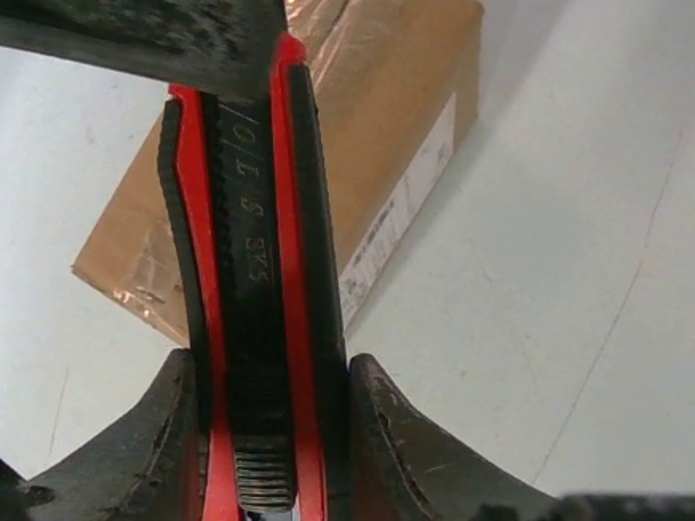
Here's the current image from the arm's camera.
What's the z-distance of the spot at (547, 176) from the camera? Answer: About 37.1 centimeters.
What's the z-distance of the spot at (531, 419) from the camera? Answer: About 35.0 centimeters.
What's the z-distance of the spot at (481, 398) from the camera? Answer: About 35.7 centimeters.
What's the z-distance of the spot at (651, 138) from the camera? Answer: About 36.3 centimeters.
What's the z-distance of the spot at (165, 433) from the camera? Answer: About 10.0 centimeters.
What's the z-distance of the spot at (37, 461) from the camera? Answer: About 40.5 centimeters.
